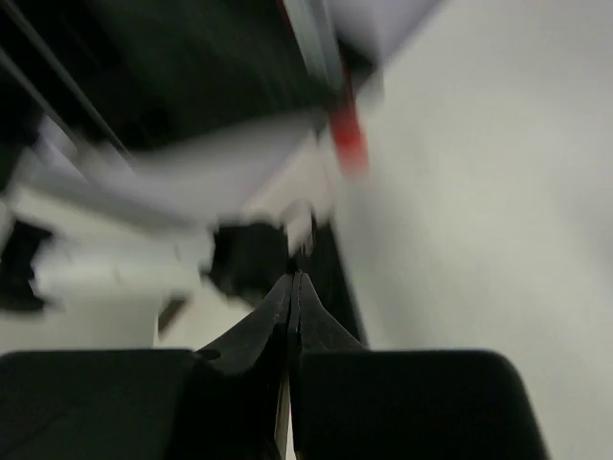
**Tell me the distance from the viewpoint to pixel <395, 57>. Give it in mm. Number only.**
517

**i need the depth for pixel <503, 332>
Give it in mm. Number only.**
279

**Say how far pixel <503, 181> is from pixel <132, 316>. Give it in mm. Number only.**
874

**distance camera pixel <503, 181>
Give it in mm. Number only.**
323

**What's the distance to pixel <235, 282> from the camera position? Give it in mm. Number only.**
358

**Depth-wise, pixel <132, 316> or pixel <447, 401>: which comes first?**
pixel <447, 401>

